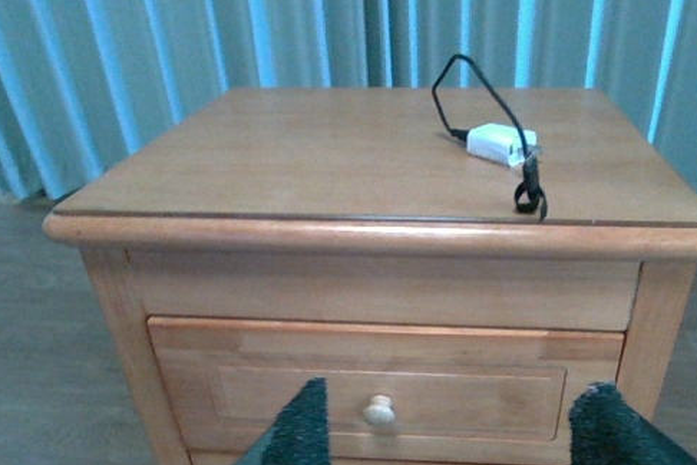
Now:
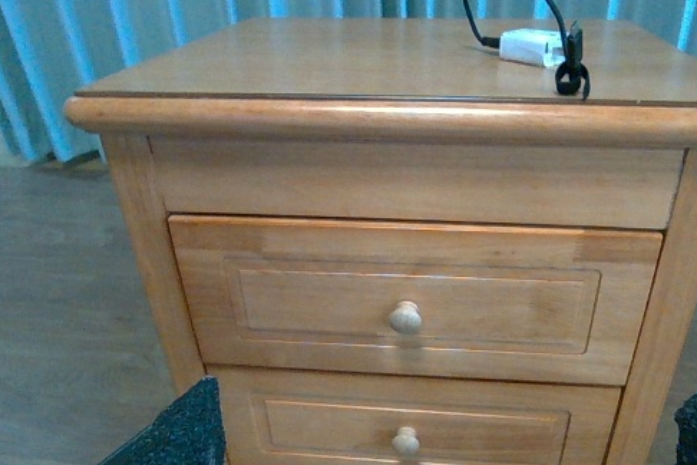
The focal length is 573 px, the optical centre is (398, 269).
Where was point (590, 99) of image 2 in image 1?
[547, 219]
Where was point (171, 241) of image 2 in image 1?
[150, 341]
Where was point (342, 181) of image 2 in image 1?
[314, 289]
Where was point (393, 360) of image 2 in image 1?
[370, 447]
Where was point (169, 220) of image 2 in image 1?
[149, 322]
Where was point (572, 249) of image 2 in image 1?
[537, 348]
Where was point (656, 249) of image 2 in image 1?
[617, 348]
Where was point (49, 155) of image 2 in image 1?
[39, 192]
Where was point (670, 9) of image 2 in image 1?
[649, 48]
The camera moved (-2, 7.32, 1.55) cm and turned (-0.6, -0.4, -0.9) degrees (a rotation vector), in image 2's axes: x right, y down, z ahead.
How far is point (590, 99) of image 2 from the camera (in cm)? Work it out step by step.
Same point in image 1: (547, 219)
Lens distortion: small
Without the rotation = (547, 219) rotated by (0.6, 0.4, 0.9) degrees = (552, 215)
Shift in y = 215 - 99 = 116 px
Pixels from centre = 215 - 269 = -54 px
Depth = (focal length * move down - pixels from centre * move ahead) / shift = (573 * 7.32 - (-54) * 1.55) / 116 = (4194.36 - (-83.7)) / 116 = 4278.06 / 116 = 36.9 cm
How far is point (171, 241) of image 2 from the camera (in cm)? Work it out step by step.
Same point in image 1: (150, 341)
Lens distortion: small
Without the rotation = (150, 341) rotated by (0.6, 0.4, 0.9) degrees = (154, 331)
Shift in y = 331 - 241 = 90 px
Pixels from centre = 331 - 269 = 62 px
Depth = (focal length * move down - pixels from centre * move ahead) / shift = (573 * 7.32 - 62 * 1.55) / 90 = (4194.36 - 96.1) / 90 = 4098.26 / 90 = 45.5 cm
